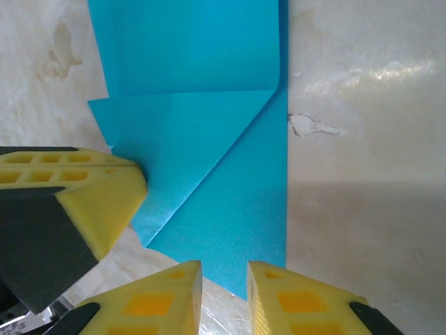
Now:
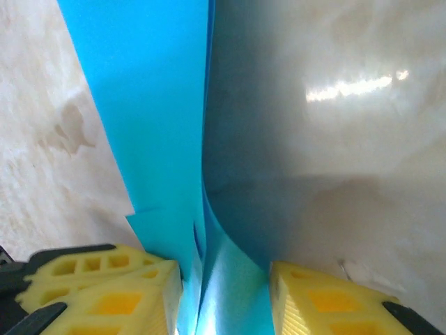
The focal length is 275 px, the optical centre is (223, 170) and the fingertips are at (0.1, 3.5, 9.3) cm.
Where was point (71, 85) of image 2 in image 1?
[61, 2]
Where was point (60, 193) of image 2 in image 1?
[56, 125]
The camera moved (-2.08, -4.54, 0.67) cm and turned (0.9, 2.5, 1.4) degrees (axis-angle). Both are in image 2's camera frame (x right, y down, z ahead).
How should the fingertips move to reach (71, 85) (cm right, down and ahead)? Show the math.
Same point in image 1: (61, 2)
Lens distortion: small
Corrected for the turn = (61, 2) rotated by (-0.9, -2.5, -1.4) degrees = (42, 8)
Parallax in y = 8 − 85 = -77 px
Pixels from centre = 8 − 170 = -162 px
Depth = (focal length × move down − pixels from centre × move ahead) / parallax = (275 × (-4.54) − (-162) × 0.67) / (-77) = (-1248.5 − (-108.54)) / (-77) = -1139.96 / (-77) = 14.8 cm
Right of the camera = (x − centre x) × depth / focal length = (71 − 223) × 14.8 / 275 = -8.2 cm
Down from the camera = (y − centre y) × depth / focal length = (85 − 170) × 14.8 / 275 = -4.6 cm
From the fingertips = (right, down, depth) − fingertips = (-8.2, -4.6, 14.8) − (0.1, 3.5, 9.3) = (-8.3, -8.1, 5.5) cm
Between the fingers? no
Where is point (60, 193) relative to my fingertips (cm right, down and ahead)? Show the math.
Same point in image 1: (56, 125)
Lens distortion: small
Corrected for the turn = (56, 125) rotated by (-0.9, -2.5, -1.4) degrees = (39, 133)
Parallax in y = 133 − 193 = -60 px
Pixels from centre = 133 − 170 = -37 px
Depth = (focal length × move down − pixels from centre × move ahead) / parallax = (275 × (-4.54) − (-37) × 0.67) / (-60) = (-1248.5 − (-24.79)) / (-60) = -1223.71 / (-60) = 20.4 cm
Right of the camera = (x − centre x) × depth / focal length = (60 − 223) × 20.4 / 275 = -12.1 cm
Down from the camera = (y − centre y) × depth / focal length = (193 − 170) × 20.4 / 275 = 1.7 cm
From the fingertips = (right, down, depth) − fingertips = (-12.1, 1.7, 20.4) − (0.1, 3.5, 9.3) = (-12.2, -1.8, 11.1) cm
Between the fingers? no
